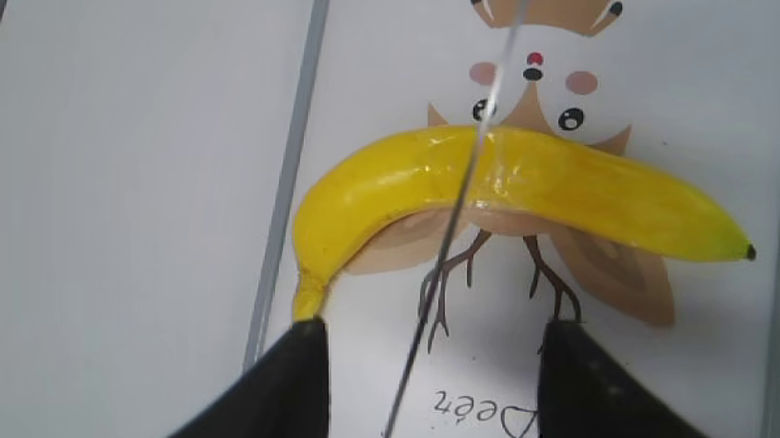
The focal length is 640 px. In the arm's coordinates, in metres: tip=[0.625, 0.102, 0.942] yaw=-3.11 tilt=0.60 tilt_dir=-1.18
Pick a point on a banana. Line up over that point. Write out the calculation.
Banana: at (561, 180)
Where the gripper would land: (513, 349)
Gap right in the picture: about 0.023 m
Gap up in the picture: about 0.063 m
Picture right, in the arm's axes = (cos(yaw), sin(yaw)) = (cos(-3.11), sin(-3.11)) = (-1.000, -0.032)
Picture up, in the arm's axes = (-sin(yaw), cos(yaw)) = (0.032, -1.000)
Move = gap right * picture right + gap up * picture up = 0.023 * (-1.000, -0.032) + 0.063 * (0.032, -1.000) = (-0.021, -0.064) m
New position = tip + move = (0.625, 0.102) + (-0.021, -0.064) = (0.604, 0.038) m
Distance to move = sqrt((-0.021)^2 + (-0.064)^2) = 0.067 m
Lined up before moving (within 0.02 m)? 0.067 >= 0.02, so no
